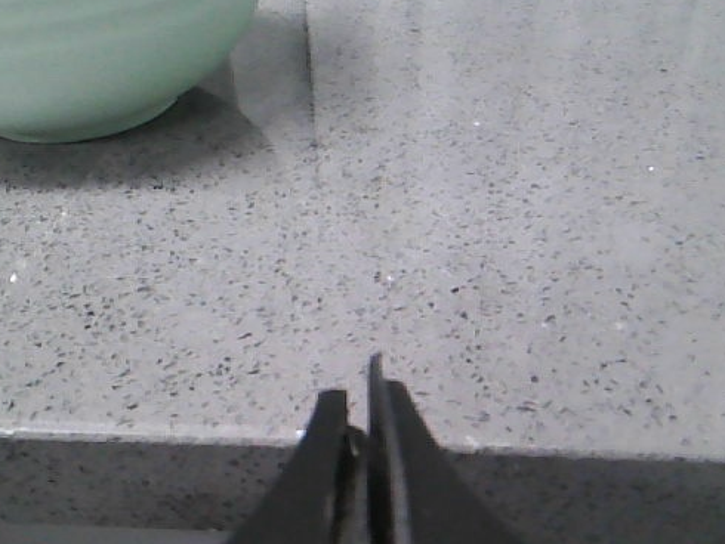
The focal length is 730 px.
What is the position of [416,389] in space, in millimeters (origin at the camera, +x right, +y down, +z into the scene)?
(14, 29, 185)

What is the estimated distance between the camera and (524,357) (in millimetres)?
193

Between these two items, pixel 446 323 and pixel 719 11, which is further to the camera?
pixel 719 11

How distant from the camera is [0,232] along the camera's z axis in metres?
0.243

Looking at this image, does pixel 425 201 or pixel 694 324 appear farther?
pixel 425 201

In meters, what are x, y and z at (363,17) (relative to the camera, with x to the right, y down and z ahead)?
(0.000, -0.143, 0.405)

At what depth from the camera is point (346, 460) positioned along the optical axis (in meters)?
0.091

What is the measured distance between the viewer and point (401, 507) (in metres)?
0.079

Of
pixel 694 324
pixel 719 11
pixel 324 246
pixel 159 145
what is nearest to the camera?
pixel 694 324

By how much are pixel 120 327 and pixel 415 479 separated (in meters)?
0.141

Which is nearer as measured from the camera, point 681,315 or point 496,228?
point 681,315

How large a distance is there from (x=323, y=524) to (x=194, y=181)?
0.207m

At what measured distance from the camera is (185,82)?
27.4cm

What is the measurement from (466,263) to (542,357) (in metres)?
0.043

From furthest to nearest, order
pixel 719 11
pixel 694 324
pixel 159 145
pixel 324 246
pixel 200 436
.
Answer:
pixel 719 11, pixel 159 145, pixel 324 246, pixel 694 324, pixel 200 436

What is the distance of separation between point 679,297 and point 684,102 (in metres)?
0.134

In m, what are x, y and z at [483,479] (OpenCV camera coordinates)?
(0.028, 0.049, 0.175)

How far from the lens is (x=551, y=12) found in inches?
15.82

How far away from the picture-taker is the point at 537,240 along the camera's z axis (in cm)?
23.3

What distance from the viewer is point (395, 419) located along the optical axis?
0.327 ft

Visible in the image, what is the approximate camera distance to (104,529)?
0.644 ft

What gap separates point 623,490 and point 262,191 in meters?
0.152

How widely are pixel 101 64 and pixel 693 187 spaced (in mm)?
205
